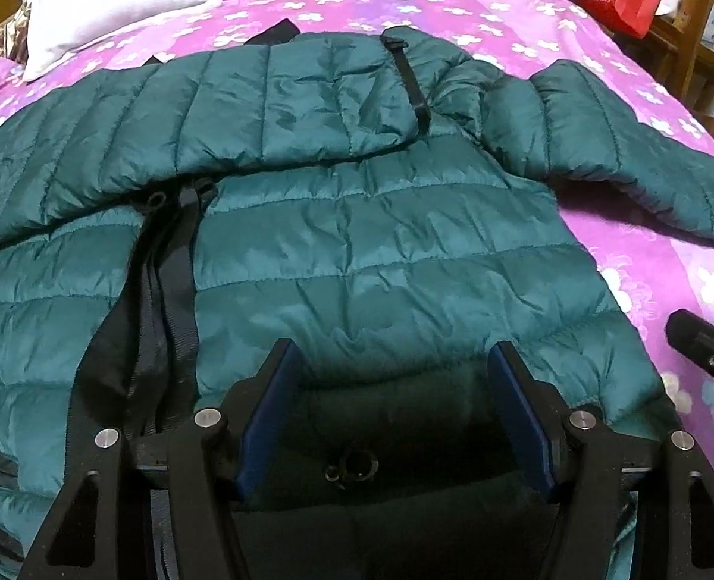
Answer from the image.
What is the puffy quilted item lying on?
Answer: It is lying on a pink cover with a pattern of white flowers.
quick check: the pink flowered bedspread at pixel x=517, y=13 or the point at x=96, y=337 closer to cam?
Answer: the point at x=96, y=337
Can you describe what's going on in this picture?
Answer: A dark green quilted garment with black straps is spread out on a pink floral cover, with its upper part folded over. Black gripper fingers with dark blue inner pads reach in from the bottom of the view. Something white sits at the top left, and a bit of red and some brown wood show at the top right.
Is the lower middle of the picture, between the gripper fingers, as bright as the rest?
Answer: No, the area between the gripper fingers is noticeably darker than the rest of the picture.
